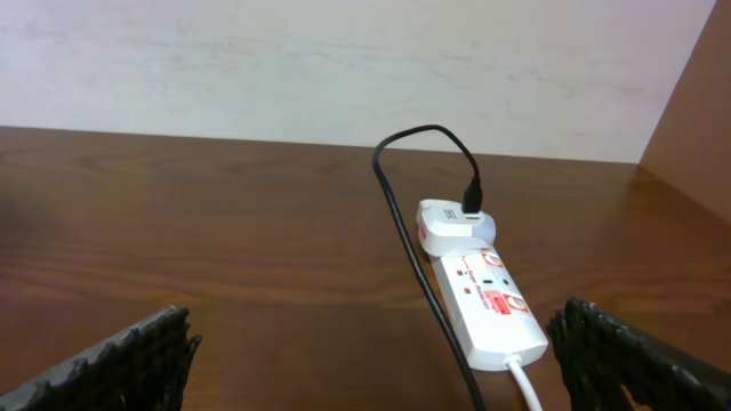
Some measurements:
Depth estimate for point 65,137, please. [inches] Around 21.7in.
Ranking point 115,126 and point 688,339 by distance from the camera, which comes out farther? Looks like point 115,126.
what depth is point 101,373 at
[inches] 2.6in or so.
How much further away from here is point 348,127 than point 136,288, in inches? Estimated 11.2in.
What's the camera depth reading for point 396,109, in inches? 23.3in from the camera.
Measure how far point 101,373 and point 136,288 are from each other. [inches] Roughly 11.4in.
